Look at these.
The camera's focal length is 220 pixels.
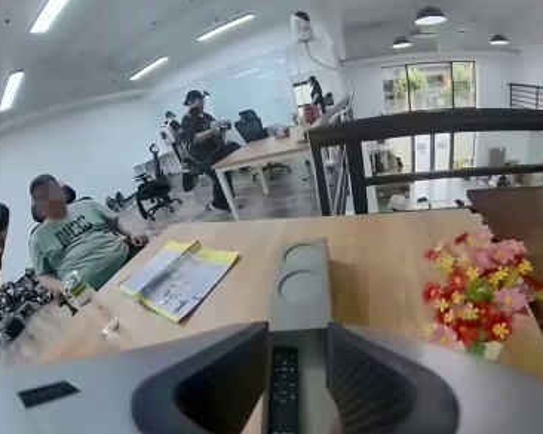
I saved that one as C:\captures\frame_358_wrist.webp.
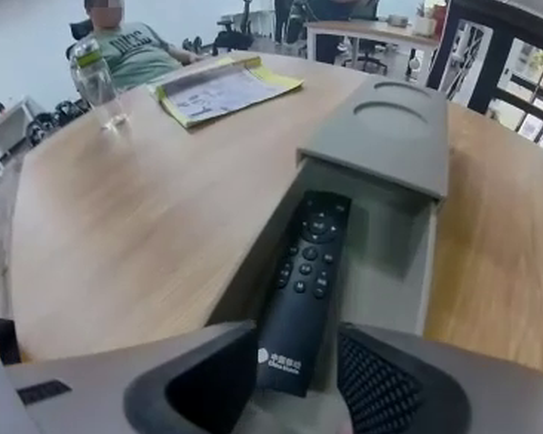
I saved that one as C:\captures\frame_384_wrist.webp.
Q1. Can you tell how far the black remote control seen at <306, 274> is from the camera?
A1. 0.14 meters.

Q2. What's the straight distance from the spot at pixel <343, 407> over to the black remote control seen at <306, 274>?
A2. 0.09 meters.

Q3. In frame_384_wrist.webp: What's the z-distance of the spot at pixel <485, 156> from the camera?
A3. 0.24 meters.

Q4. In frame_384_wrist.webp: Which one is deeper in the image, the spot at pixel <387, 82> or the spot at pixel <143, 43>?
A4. The spot at pixel <143, 43>.

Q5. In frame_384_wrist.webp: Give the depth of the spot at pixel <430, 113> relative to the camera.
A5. 0.20 meters.

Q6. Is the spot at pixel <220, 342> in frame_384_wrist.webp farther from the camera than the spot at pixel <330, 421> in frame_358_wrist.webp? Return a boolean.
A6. False

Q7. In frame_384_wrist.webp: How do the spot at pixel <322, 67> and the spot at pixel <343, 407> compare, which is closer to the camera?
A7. The spot at pixel <343, 407>.

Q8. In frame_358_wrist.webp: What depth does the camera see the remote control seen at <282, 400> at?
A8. 0.27 meters.

